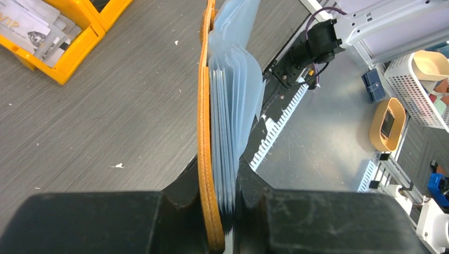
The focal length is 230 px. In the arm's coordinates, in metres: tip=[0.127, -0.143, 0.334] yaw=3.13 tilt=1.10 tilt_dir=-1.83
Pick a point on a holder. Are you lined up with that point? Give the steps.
Holder: at (233, 95)
Spot straight below the gripper: (148, 163)
Gap right in the picture ≈ -0.024 m, ignoring height (the point only appears right of the landing spot because of the viewpoint)
Gap up in the picture ≈ 0.019 m
Picture right, in the arm's axes = (cos(yaw), sin(yaw)) = (cos(3.13), sin(3.13)) = (-1.000, 0.012)
Picture up, in the arm's axes = (-sin(yaw), cos(yaw)) = (-0.012, -1.000)
Move = gap right · picture right + gap up · picture up = -0.024 · (-1.000, 0.012) + 0.019 · (-0.012, -1.000) = (0.024, -0.019) m
Target = tip + move = (0.127, -0.143) + (0.024, -0.019) = (0.151, -0.162) m
Length of the move = √(0.024² + (-0.019)²) = 0.031 m
Lined up (within 0.02 m)? 0.031 ≥ 0.02, so no
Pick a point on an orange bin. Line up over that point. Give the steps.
Orange bin: at (74, 58)
Spot straight below the gripper: (148, 163)
Gap right in the picture ≈ -0.132 m
Gap up in the picture ≈ 0.166 m
Picture right, in the arm's axes = (cos(yaw), sin(yaw)) = (cos(3.13), sin(3.13)) = (-1.000, 0.012)
Picture up, in the arm's axes = (-sin(yaw), cos(yaw)) = (-0.012, -1.000)
Move = gap right · picture right + gap up · picture up = -0.132 · (-1.000, 0.012) + 0.166 · (-0.012, -1.000) = (0.130, -0.168) m
Target = tip + move = (0.127, -0.143) + (0.130, -0.168) = (0.257, -0.311) m
Length of the move = √(0.130² + (-0.168)²) = 0.212 m
Lined up before the move (within 0.02 m)? 0.212 ≥ 0.02, so no
